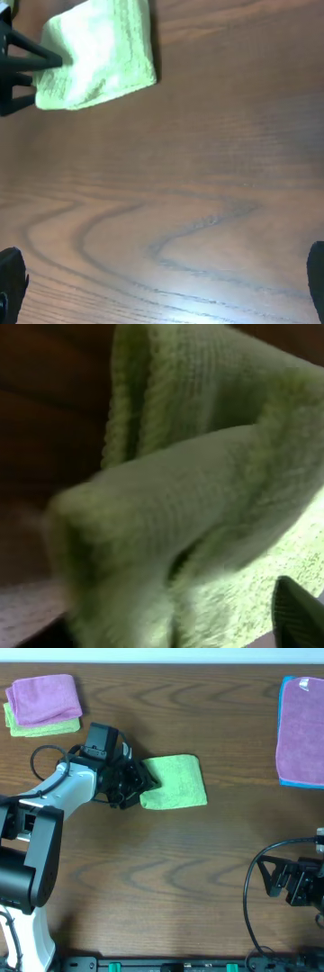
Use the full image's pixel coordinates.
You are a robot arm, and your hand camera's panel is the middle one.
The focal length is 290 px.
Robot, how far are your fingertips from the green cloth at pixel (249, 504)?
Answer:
1.4 in.
